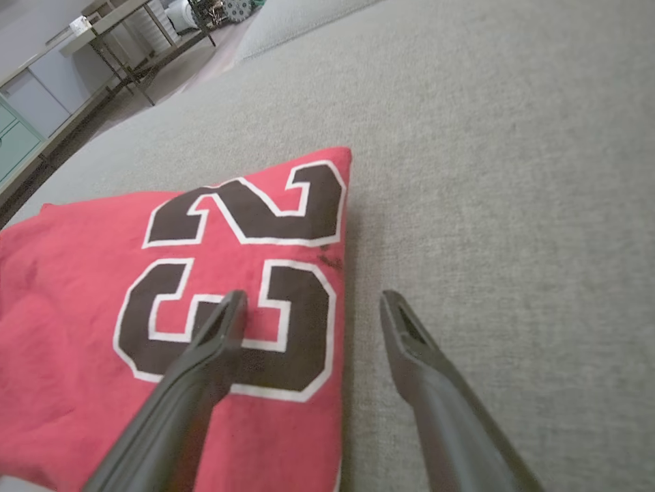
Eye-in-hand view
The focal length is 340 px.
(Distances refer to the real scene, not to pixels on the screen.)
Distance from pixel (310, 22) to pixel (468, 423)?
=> Straight line: 0.59 meters.
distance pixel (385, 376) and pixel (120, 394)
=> About 0.09 meters apart.
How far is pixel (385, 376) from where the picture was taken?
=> Roughly 0.11 meters.
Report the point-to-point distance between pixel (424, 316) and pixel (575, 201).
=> They're about 0.06 meters apart.
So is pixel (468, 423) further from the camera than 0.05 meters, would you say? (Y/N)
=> Y.
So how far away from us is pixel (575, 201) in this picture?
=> About 0.11 meters.
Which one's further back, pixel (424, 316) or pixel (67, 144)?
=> Pixel (67, 144) is the more distant one.
